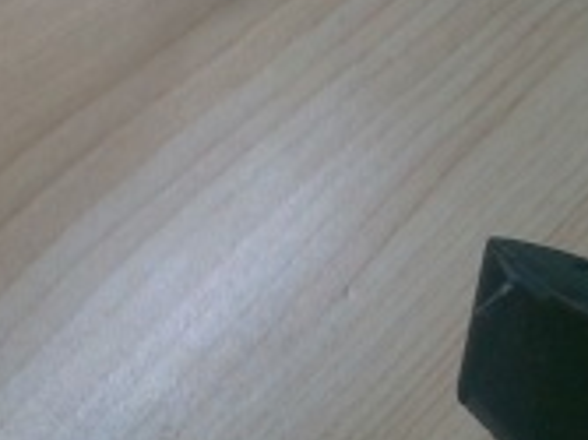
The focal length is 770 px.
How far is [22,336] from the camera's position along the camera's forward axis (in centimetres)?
14.7

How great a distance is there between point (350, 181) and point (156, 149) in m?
0.046

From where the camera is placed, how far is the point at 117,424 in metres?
0.142

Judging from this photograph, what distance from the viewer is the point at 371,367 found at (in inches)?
6.32

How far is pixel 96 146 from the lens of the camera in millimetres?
178

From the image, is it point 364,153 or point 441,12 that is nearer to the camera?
point 364,153

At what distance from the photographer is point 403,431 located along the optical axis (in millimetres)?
154

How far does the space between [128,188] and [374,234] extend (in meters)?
0.056

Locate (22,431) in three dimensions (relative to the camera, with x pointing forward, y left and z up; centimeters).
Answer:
(13.7, 5.1, -4.0)

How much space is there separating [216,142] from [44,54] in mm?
51

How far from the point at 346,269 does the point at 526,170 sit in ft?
0.177

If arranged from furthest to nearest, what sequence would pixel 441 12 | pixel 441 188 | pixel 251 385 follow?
pixel 441 12 → pixel 441 188 → pixel 251 385

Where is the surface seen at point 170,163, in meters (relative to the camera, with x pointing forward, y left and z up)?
(0.179, 0.029, 0.013)

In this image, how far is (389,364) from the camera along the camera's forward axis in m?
0.162

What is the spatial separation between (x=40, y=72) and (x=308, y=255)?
8.2cm

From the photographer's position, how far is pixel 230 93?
19.6 centimetres

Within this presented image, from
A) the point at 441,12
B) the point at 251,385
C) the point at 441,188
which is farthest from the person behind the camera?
the point at 441,12

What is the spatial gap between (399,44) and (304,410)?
107mm

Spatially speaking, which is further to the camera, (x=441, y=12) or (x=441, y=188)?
(x=441, y=12)

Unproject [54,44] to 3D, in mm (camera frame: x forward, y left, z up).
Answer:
(194, 62, 46)

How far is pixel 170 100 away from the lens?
0.191 meters

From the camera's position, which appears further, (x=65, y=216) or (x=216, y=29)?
(x=216, y=29)

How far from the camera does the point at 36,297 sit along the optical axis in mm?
153
